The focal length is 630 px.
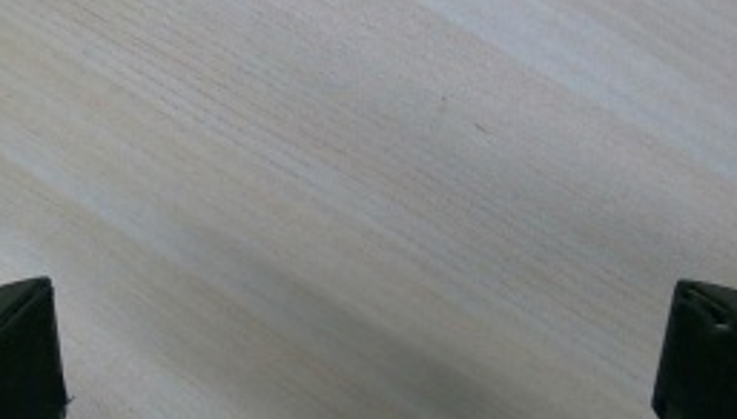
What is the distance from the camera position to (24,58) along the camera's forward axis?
14.4 centimetres

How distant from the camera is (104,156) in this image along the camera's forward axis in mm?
141

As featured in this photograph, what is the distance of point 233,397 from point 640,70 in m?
0.117

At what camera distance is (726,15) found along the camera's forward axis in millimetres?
152

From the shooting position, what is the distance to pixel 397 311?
5.48 inches

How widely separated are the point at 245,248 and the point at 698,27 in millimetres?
113

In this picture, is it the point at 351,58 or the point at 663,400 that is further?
the point at 351,58

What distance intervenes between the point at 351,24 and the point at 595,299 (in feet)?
0.271

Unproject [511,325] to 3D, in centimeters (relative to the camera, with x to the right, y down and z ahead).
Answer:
(3.1, 2.6, 14.0)

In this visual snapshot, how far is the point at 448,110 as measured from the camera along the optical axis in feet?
0.479

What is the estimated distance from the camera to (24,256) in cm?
13.7

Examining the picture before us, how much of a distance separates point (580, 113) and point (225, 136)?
0.080m

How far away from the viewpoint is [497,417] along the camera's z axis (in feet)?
0.449

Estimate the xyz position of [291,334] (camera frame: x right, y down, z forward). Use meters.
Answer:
(-0.018, 0.028, 0.137)

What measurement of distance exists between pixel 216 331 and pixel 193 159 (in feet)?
0.131

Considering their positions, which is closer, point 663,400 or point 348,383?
point 663,400

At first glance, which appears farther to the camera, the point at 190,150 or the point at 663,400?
the point at 190,150

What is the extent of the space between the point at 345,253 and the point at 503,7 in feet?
0.219

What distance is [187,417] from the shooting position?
134 millimetres

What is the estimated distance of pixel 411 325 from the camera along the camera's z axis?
0.139 metres

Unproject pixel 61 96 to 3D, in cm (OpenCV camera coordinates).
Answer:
(-7.3, -2.7, 14.3)
